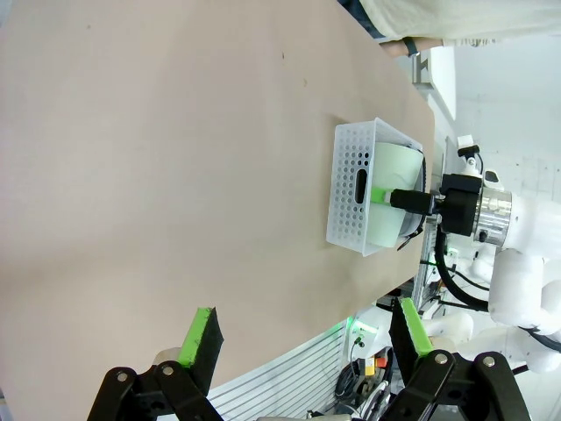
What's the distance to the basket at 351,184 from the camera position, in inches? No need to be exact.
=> ~19 in
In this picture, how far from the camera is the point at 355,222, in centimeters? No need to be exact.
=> ~48 cm
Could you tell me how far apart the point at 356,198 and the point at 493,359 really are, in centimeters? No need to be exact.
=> ~40 cm
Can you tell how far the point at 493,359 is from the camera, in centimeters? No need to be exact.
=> ~8 cm
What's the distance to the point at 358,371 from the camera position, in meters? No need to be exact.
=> ~1.10 m
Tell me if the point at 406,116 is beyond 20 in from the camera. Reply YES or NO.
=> YES
